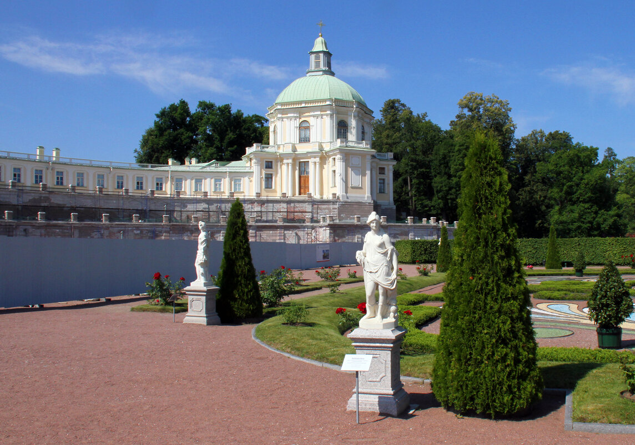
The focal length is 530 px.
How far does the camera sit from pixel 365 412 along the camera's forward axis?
794cm

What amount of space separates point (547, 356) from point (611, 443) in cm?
463

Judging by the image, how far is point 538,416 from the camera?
7844 millimetres

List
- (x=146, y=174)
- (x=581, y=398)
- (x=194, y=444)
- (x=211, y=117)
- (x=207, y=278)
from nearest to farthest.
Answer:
(x=194, y=444), (x=581, y=398), (x=207, y=278), (x=146, y=174), (x=211, y=117)

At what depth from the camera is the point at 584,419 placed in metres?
7.35

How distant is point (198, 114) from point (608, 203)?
5270 cm

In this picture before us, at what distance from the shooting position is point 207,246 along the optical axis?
54.4 ft

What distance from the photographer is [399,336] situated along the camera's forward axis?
8266 millimetres

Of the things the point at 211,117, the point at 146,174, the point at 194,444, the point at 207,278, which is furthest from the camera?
the point at 211,117

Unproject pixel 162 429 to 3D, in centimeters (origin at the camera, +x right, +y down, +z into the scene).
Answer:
(-211, 281, 727)

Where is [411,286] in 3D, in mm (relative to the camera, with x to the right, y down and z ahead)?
(4805, 3308, 27422)

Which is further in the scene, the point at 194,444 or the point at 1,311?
the point at 1,311

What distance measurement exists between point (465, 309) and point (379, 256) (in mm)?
1504

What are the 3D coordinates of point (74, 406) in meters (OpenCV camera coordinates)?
(-3.68, 2.79, 8.09)

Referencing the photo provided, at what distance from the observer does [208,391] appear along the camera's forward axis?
9016 millimetres

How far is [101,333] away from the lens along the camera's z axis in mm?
14195

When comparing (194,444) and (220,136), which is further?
(220,136)

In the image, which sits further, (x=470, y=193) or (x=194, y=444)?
(x=470, y=193)

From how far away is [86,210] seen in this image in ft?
142

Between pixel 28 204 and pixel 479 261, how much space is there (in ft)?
140

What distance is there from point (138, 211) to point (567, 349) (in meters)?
39.8

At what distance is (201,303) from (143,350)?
3.91 meters

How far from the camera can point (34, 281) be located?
19.5 metres
